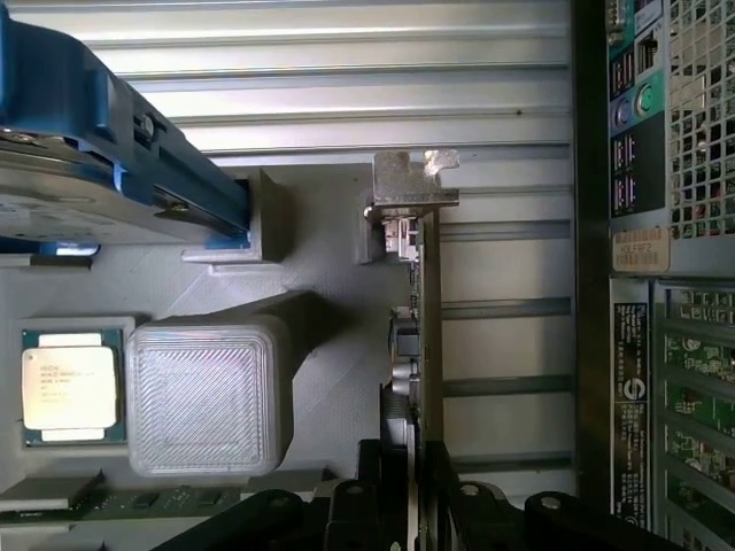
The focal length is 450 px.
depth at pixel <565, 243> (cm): 22.5
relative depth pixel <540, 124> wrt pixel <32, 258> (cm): 4.0
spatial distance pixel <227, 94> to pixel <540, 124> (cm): 15.6
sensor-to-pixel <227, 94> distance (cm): 22.3
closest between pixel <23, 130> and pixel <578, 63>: pixel <23, 130>
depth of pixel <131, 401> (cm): 8.0
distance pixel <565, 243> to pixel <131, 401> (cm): 20.6
